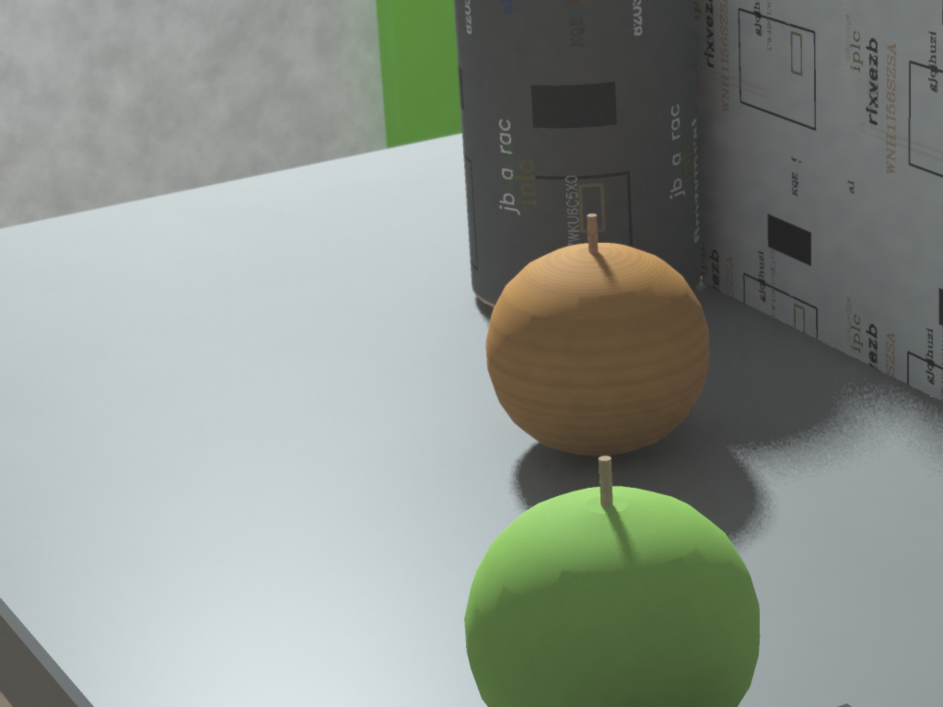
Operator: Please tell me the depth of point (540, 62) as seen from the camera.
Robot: 70.1 cm
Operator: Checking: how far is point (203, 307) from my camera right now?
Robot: 77.1 cm
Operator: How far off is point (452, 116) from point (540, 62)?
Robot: 299.5 cm
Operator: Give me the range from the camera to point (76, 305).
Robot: 78.1 cm
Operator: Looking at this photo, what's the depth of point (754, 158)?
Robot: 71.8 cm
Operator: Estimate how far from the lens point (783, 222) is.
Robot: 71.2 cm
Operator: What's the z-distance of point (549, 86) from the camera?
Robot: 70.3 cm
